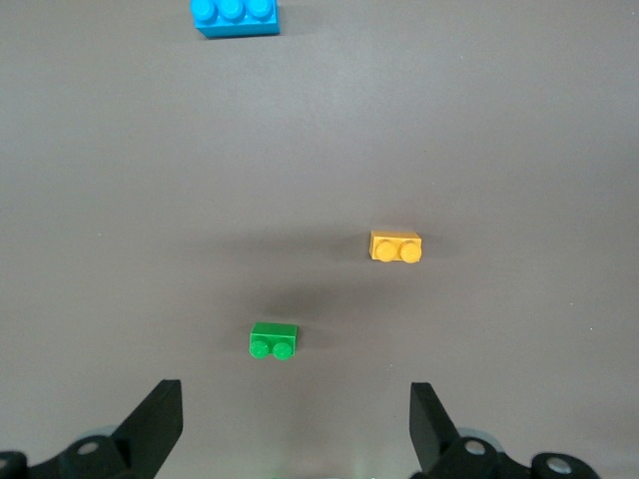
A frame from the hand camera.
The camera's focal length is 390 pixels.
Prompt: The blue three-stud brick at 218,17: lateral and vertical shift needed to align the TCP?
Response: About 108 mm to the left and 294 mm up.

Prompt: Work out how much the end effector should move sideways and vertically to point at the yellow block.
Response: Shift it 95 mm to the right and 32 mm up.

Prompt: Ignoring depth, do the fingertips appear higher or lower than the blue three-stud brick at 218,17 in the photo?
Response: In the photo, the fingertips appear lower than the blue three-stud brick at 218,17.

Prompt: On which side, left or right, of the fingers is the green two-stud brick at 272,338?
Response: The green two-stud brick at 272,338? left.

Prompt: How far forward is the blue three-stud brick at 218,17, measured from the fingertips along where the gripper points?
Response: About 297 mm, forward only.

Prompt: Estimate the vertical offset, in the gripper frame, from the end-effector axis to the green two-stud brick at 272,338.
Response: The up/down offset of the green two-stud brick at 272,338 from the tool axis, in the end effector's frame, is 100 mm down.

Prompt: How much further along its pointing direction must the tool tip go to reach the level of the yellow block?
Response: 331 mm ahead.

